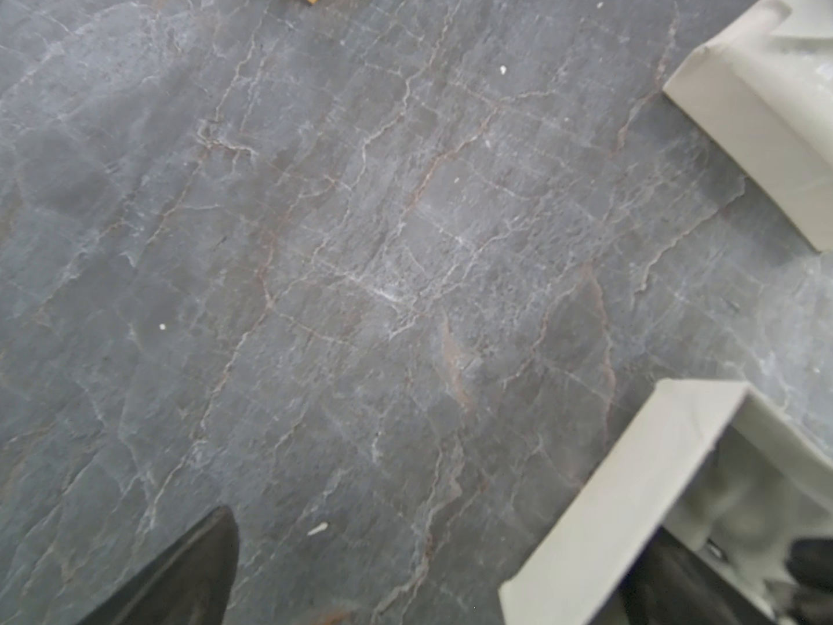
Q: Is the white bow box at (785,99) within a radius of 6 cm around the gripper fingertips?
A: No.
